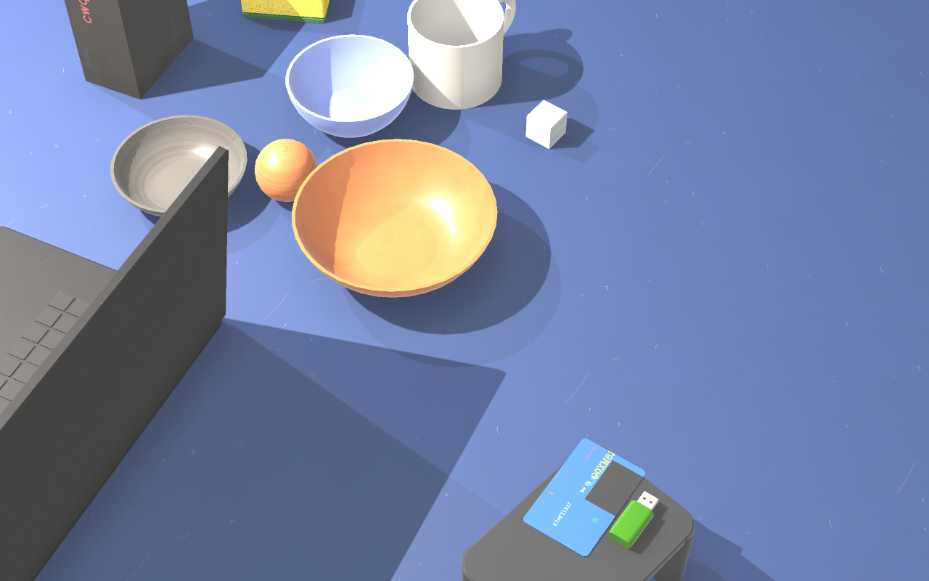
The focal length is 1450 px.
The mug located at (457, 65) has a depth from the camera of 1.36 metres.
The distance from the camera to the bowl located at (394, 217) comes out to 1.31 metres.
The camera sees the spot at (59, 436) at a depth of 1.00 metres.
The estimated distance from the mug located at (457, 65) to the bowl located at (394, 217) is 0.16 metres.
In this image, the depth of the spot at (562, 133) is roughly 1.38 metres.
